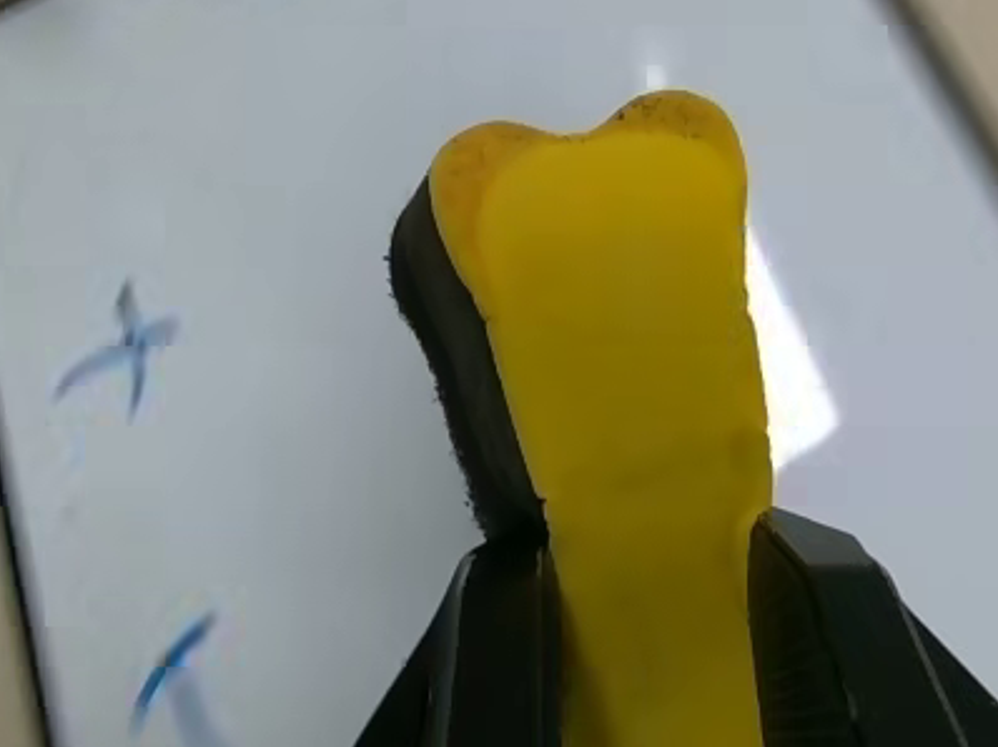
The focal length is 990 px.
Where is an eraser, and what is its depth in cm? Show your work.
Position in the image: (605, 495)
Edge pixels: (464, 469), (769, 443)
Span in the image = sqrt((769 - 464)^2 + (469 - 443)^2) = 306 px
Physical span: about 3.1 cm
Distance = focal length * physical span / span in the image = 990 * 3.1 / 306 = 10.0 cm
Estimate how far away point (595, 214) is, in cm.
9.5
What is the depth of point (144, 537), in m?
0.21
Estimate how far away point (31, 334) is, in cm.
22.7
